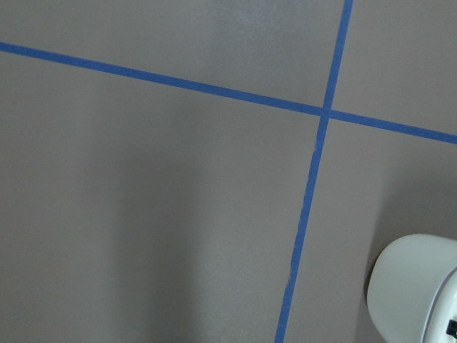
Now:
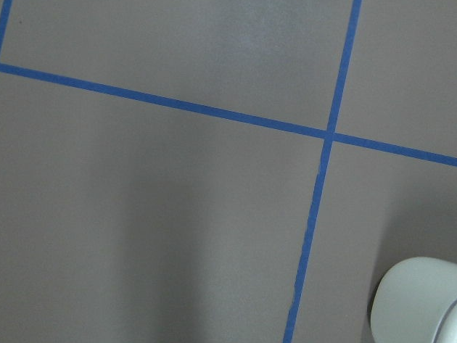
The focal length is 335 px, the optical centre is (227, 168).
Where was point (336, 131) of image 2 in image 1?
[332, 108]
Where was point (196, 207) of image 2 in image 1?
[192, 186]
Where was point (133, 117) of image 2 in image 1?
[126, 95]
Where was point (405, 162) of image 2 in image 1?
[401, 139]
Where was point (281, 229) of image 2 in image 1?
[277, 207]
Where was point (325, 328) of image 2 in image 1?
[321, 306]
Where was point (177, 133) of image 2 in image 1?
[171, 111]
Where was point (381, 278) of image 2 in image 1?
[378, 256]
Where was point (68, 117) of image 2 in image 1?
[61, 94]
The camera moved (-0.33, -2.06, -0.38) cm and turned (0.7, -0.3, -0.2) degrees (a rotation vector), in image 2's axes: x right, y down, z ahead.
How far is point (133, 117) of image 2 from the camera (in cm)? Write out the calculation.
In image 1: (126, 95)
Lens distortion: small
With the camera's turn undone = (126, 95) rotated by (-0.7, 0.3, 0.2) degrees = (128, 99)
Parallax in y = 99 - 117 = -18 px
Pixels from centre = 99 - 168 = -69 px
Depth = (focal length * move down - pixels from centre * move ahead) / parallax = (335 * (-2.06) - (-69) * (-0.38)) / (-18) = (-690.1 - 26.22) / (-18) = -716.32 / (-18) = 39.8 cm
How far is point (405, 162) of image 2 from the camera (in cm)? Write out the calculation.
In image 1: (401, 139)
Lens distortion: small
With the camera's turn undone = (401, 139) rotated by (-0.7, 0.3, 0.2) degrees = (403, 144)
Parallax in y = 144 - 162 = -18 px
Pixels from centre = 144 - 168 = -24 px
Depth = (focal length * move down - pixels from centre * move ahead) / parallax = (335 * (-2.06) - (-24) * (-0.38)) / (-18) = (-690.1 - 9.12) / (-18) = -699.22 / (-18) = 38.8 cm
